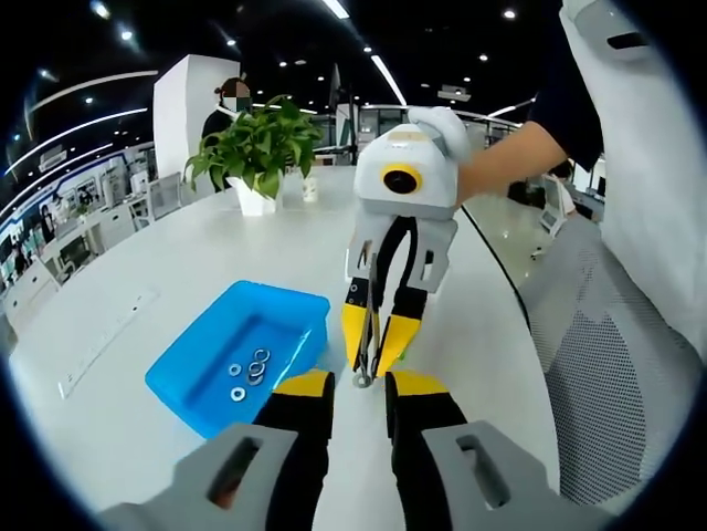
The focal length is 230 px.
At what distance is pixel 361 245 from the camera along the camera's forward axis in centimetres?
18.9

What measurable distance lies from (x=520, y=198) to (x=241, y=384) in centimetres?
548.9

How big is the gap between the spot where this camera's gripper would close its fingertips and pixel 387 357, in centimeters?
3.7

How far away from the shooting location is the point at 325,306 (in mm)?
223

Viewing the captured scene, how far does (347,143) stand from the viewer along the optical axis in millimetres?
1824

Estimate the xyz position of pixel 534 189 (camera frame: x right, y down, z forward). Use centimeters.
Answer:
(381.5, -166.8, 377.9)

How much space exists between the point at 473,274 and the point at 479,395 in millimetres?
226

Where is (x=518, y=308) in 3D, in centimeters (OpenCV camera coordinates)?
(23.5, 6.0, 27.9)

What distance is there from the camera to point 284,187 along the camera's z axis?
1006 millimetres

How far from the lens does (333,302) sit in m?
0.304

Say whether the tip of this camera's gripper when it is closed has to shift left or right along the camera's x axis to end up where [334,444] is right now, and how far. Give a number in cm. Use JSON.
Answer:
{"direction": "left", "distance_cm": 2.2}

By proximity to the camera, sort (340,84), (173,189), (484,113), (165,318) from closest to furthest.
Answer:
(165,318)
(340,84)
(173,189)
(484,113)

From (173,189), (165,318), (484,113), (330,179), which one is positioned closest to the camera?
(165,318)

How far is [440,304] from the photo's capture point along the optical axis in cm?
29.5

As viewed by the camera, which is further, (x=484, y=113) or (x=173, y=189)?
(x=484, y=113)

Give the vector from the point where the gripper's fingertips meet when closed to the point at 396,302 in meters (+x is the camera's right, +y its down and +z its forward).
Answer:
(0.023, -0.034, 0.046)

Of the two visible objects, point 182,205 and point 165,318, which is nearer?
point 165,318

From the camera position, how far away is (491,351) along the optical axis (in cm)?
22.0

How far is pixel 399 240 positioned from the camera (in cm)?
20.3

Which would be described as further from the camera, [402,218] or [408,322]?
[402,218]

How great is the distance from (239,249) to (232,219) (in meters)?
0.243

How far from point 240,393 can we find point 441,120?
0.281 meters

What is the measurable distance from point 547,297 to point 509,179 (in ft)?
0.573

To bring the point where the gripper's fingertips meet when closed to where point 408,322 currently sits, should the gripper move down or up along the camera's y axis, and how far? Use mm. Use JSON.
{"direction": "up", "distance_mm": 21}

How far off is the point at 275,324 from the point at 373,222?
16.8 cm

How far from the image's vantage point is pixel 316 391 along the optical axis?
0.287 ft

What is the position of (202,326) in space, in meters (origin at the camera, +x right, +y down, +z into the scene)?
(-0.159, 0.062, 0.196)
